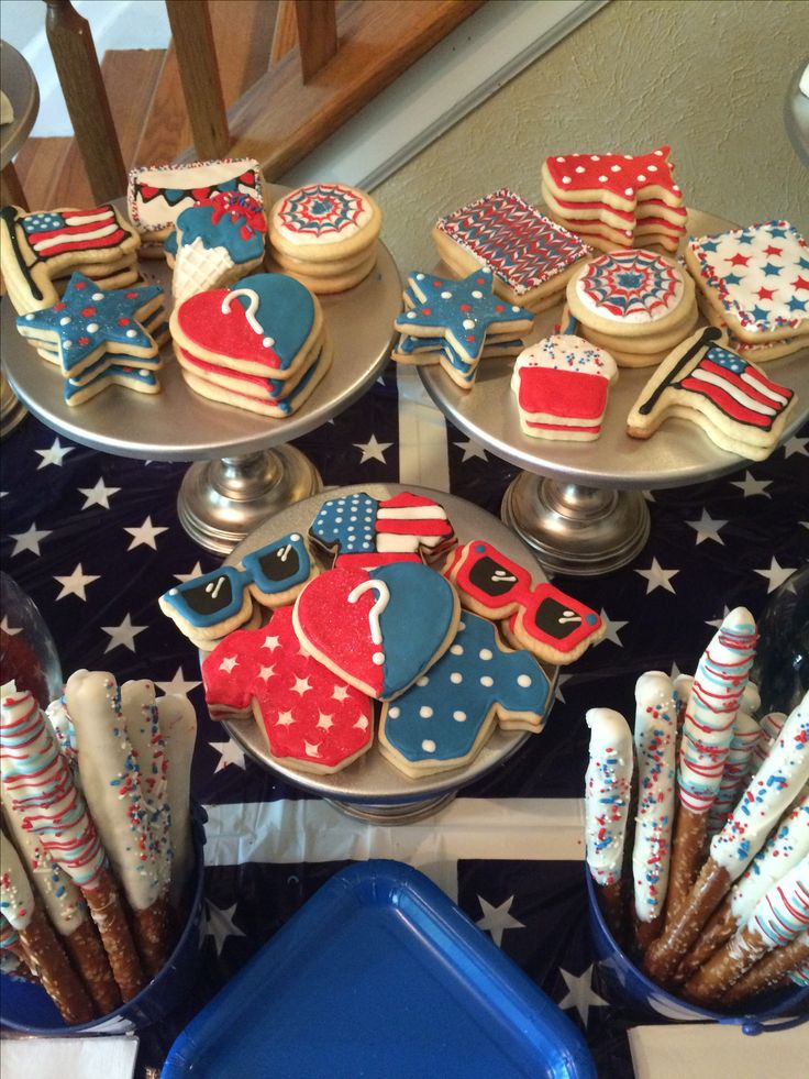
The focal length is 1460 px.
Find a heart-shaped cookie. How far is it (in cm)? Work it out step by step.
Position in the image: (377, 624)
Opposite edges: (296, 626), (456, 621)
Span in pixels = √((456 − 296)² + (626 − 621)²) = 160 px
Physical span ≈ 9.0 cm
Depth = focal length × physical span ÷ span in pixels = 1460 × 9.0 ÷ 160 = 82.1 cm
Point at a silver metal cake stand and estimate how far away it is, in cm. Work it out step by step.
Position in the image: (372, 770)
Opposite edges: (378, 823), (401, 486)
Span in pixels = √((401 − 378)² + (823 − 486)²) = 338 px
Physical span ≈ 18.5 cm
Depth = focal length × physical span ÷ span in pixels = 1460 × 18.5 ÷ 338 = 79.9 cm
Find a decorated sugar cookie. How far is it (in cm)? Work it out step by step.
Position in the image: (288, 697)
Opposite edges: (220, 645), (363, 752)
Span in pixels = √((363 − 220)² + (752 − 645)²) = 179 px
Physical span ≈ 9.9 cm
Depth = focal length × physical span ÷ span in pixels = 1460 × 9.9 ÷ 179 = 80.7 cm
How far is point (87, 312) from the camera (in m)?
0.916
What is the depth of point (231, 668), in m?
0.811
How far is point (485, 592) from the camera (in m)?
0.844
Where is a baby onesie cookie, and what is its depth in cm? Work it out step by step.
Position in the image: (463, 703)
Opposite edges: (386, 758), (529, 654)
Span in pixels = √((529 − 386)² + (758 − 654)²) = 177 px
Physical span ≈ 9.7 cm
Depth = focal length × physical span ÷ span in pixels = 1460 × 9.7 ÷ 177 = 80.0 cm
